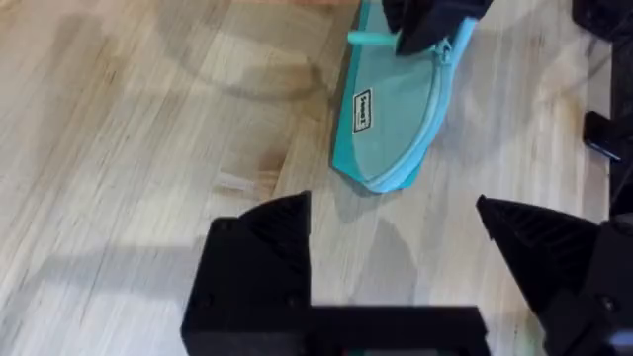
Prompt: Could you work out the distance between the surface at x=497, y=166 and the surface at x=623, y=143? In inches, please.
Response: 7 in

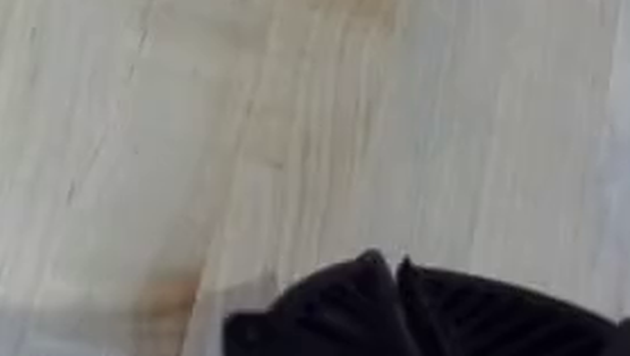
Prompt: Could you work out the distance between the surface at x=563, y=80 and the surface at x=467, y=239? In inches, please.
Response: 3 in

